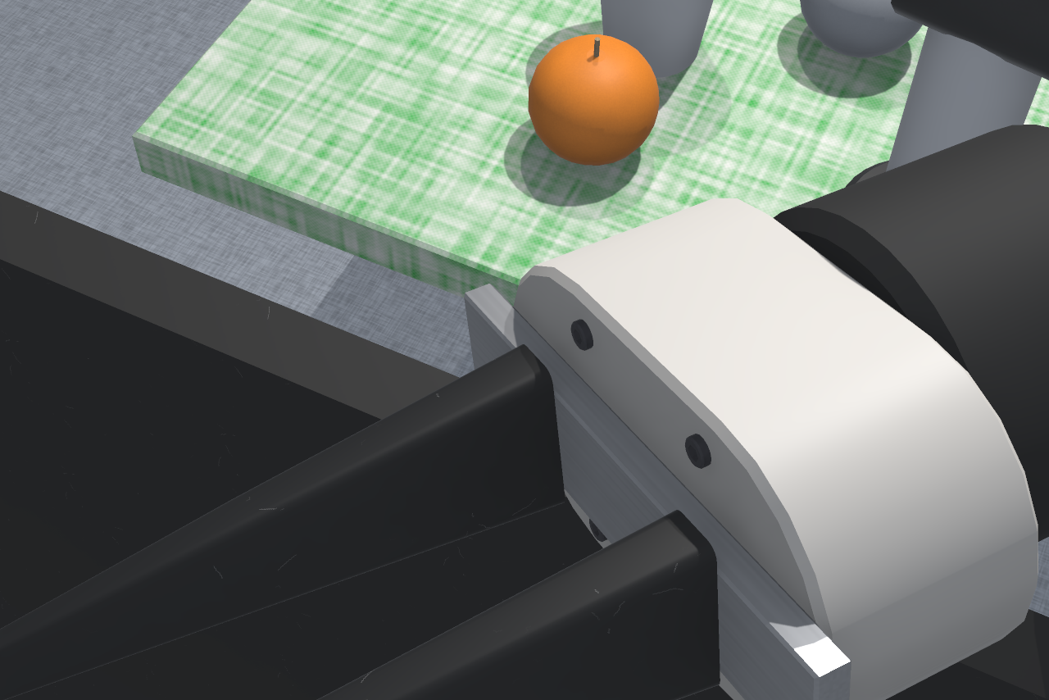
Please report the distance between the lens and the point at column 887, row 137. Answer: 77.1 cm.
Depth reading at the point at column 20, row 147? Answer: 199.3 cm.
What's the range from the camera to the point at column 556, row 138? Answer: 72.9 cm.
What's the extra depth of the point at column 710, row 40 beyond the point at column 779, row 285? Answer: 56.9 cm.
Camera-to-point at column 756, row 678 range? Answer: 22.0 cm.
